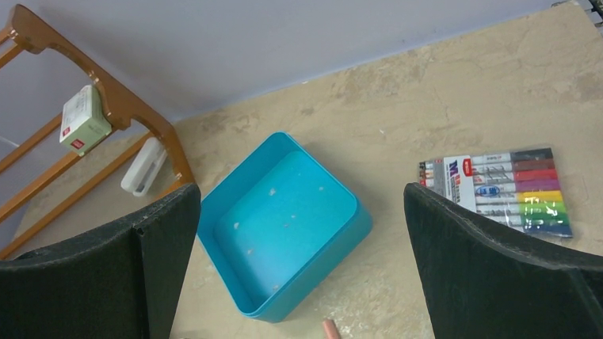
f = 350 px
Q: If a spotlight crossed the photo starting at the left edge, would it light the small box @ column 85, row 125 before or after lighting the centre?
A: before
Q: If the photo were mistakenly rotated 180 degrees and then flipped top-to-bottom, which side of centre would the small box @ column 85, row 125 be on, left or right?
A: right
